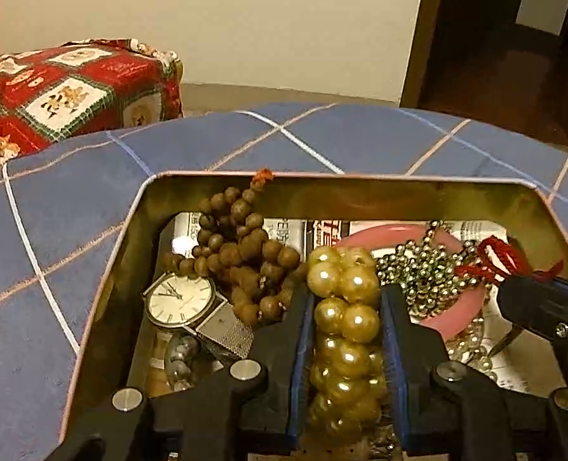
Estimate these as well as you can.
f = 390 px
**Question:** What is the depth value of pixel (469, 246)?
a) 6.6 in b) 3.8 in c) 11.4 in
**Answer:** a

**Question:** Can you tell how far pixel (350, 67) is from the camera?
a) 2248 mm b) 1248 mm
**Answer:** b

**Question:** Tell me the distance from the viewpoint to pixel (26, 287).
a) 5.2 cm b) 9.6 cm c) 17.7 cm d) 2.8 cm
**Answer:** c

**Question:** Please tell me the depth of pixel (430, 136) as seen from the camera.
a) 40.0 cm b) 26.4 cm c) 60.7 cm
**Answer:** b

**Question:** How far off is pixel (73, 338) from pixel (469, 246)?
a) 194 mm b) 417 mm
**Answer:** a

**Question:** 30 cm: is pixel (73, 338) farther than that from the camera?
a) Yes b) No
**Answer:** b

